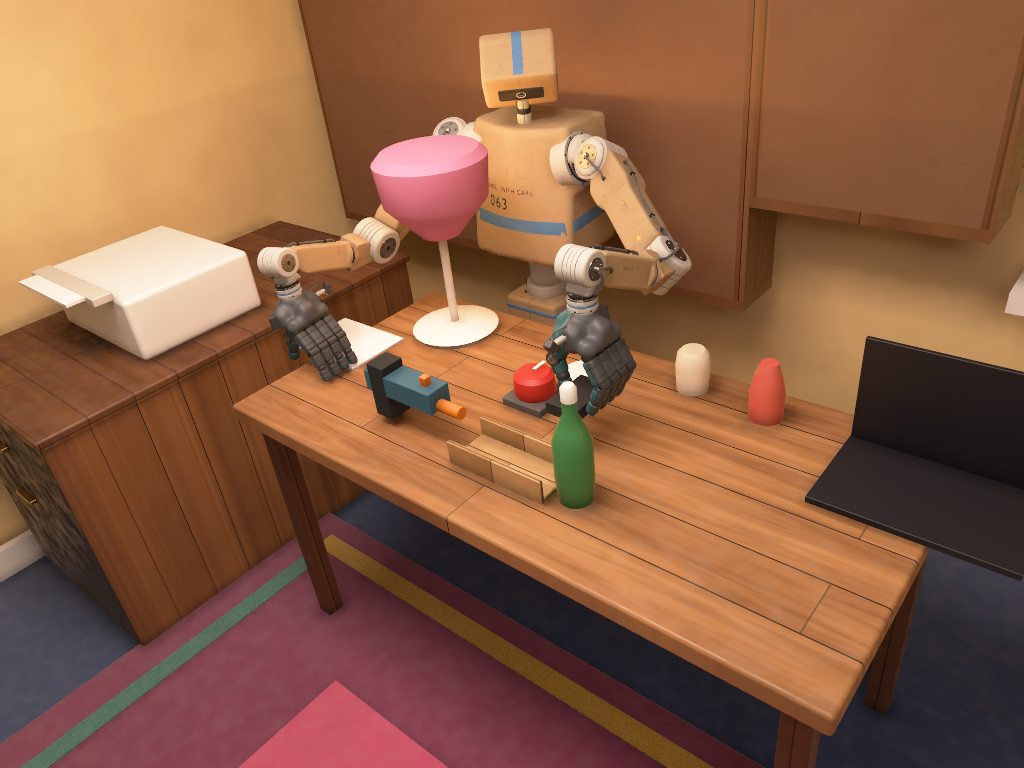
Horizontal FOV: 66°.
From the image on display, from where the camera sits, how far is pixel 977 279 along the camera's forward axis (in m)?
1.974

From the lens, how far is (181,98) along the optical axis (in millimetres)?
2623

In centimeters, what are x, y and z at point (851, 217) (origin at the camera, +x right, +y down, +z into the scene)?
(79.8, -39.2, 186.1)

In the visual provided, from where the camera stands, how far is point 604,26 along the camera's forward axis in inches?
80.30

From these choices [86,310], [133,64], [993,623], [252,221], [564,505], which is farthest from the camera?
[252,221]

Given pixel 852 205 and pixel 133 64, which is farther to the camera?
pixel 133 64

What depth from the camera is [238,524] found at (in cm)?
236.3

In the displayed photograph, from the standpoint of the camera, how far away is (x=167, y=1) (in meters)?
2.505

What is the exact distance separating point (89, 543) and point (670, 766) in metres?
1.524

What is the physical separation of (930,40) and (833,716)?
131.9 cm

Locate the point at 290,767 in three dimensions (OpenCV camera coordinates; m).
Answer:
(-0.521, 0.901, 1.859)

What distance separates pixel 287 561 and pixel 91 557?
563mm

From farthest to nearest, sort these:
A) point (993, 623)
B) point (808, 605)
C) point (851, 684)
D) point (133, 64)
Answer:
point (133, 64), point (993, 623), point (808, 605), point (851, 684)

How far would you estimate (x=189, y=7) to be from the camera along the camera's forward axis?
256.2cm

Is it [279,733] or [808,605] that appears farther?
[279,733]

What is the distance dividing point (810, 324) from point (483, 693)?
1.389m

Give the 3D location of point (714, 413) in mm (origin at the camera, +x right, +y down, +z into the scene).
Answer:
(428, 62, 1670)

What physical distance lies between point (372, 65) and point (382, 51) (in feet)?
0.257

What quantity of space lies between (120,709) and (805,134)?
7.302ft

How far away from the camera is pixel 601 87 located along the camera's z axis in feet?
6.989

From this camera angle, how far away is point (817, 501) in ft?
4.578

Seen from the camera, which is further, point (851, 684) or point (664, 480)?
point (664, 480)

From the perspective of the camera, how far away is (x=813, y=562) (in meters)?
1.293
